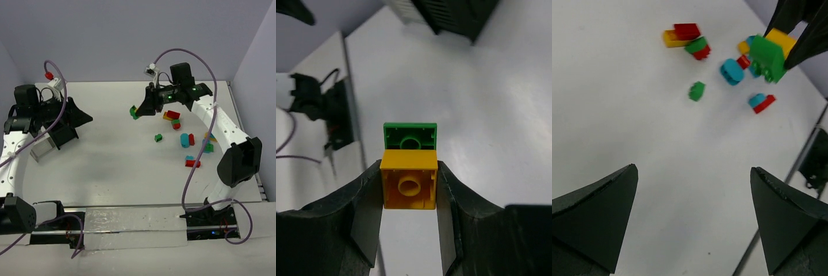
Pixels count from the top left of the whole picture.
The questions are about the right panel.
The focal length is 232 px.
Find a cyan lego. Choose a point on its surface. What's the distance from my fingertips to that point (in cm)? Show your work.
Where the fingertips would meet: at (693, 170), depth ≈ 14.9 cm
Cyan lego: at (731, 72), depth ≈ 56.5 cm
Ahead = object depth − fingertip depth = 56.5 − 14.9 = 41.6 cm
Right of the fingertips ≈ 7.8 cm
Down from the fingertips ≈ -19.1 cm
Straight-line distance = √(ahead² + right² + down²) = √(41.6² + 7.8² + (-19.1)²) = 46.4 cm
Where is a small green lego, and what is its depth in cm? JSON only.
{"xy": [696, 90], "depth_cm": 50.0}
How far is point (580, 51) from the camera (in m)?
0.434
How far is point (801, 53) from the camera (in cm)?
24.0
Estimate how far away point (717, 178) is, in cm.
49.2
